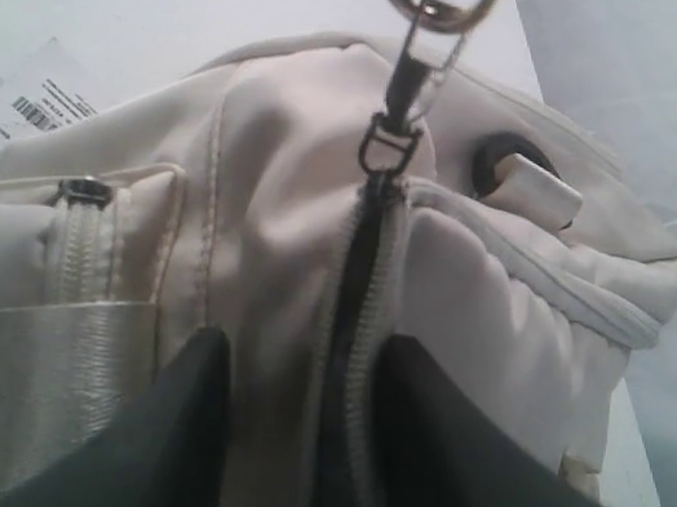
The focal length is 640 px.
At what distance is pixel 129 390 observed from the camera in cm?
12.7

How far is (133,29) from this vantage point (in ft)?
1.123

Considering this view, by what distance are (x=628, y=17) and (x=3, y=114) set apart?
25.39 inches

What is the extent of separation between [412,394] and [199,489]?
3.5cm

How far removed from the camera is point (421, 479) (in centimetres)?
9.3

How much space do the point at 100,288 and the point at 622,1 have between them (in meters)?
0.723

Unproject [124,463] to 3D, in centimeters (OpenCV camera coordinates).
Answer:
(-2.4, 2.4, 7.4)

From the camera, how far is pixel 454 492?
78 millimetres

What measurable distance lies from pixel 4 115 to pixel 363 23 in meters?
0.287

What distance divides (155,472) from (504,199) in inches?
5.37

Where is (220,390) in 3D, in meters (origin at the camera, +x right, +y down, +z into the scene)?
(-0.020, 0.023, 0.109)

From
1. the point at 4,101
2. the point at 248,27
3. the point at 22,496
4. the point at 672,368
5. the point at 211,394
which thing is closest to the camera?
the point at 22,496

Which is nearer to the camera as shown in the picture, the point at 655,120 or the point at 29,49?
the point at 29,49

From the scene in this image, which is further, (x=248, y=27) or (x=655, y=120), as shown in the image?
(x=655, y=120)

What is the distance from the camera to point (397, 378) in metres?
0.105

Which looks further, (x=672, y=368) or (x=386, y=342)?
(x=672, y=368)

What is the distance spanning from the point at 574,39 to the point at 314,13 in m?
0.414

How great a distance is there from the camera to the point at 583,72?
28.58 inches

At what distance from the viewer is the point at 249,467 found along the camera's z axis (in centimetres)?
11.6

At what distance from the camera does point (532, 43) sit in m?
0.781

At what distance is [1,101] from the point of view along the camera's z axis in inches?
11.12

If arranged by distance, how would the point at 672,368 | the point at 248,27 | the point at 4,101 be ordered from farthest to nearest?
the point at 672,368
the point at 248,27
the point at 4,101

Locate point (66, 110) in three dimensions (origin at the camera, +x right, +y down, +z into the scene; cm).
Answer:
(-13.2, -6.9, 30.1)
